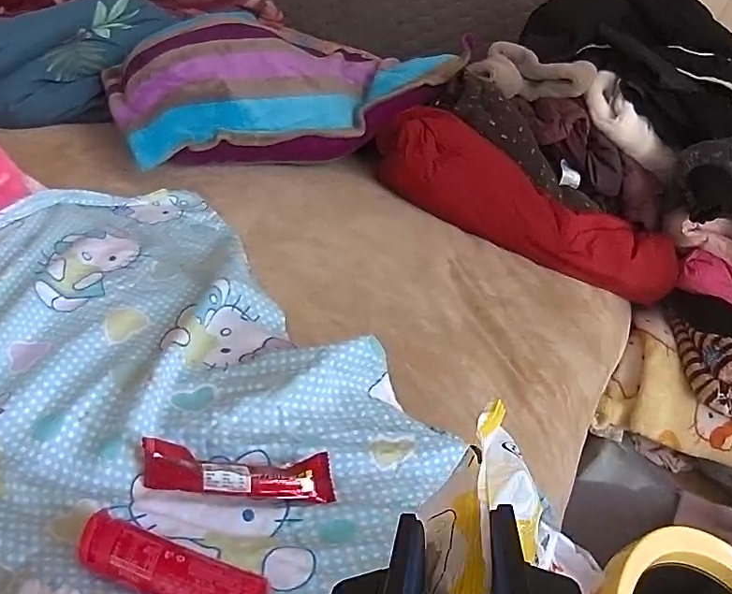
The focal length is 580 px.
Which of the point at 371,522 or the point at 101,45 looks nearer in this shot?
the point at 371,522

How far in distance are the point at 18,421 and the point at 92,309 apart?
11.7cm

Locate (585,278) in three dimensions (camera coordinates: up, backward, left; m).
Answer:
(0.035, -0.838, -0.332)

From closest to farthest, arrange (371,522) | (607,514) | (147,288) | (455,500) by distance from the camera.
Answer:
(455,500) < (371,522) < (147,288) < (607,514)

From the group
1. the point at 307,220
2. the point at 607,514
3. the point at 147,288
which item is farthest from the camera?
the point at 607,514

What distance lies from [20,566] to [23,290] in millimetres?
209

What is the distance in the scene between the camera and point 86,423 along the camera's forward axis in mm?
309

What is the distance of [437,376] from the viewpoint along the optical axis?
488mm

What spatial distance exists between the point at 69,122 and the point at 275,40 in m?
0.319

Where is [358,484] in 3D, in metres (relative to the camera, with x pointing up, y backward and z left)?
(-0.113, -0.338, 0.006)

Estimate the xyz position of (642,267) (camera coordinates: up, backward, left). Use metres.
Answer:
(0.059, -0.842, -0.434)

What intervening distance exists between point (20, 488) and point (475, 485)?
10.24 inches

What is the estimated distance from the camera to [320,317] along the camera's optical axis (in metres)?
0.511

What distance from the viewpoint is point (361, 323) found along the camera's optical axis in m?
0.525

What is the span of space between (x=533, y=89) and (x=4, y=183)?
2.668ft

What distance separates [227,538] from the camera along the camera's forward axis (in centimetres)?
28.2

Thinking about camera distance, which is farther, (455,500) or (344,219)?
(344,219)

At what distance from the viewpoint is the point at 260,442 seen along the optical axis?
1.098 ft

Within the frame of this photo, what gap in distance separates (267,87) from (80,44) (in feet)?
1.024

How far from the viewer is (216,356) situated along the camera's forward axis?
40.1cm

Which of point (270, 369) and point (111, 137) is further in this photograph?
point (111, 137)

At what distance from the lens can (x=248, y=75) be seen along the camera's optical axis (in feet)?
2.349

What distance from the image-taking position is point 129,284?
16.86 inches
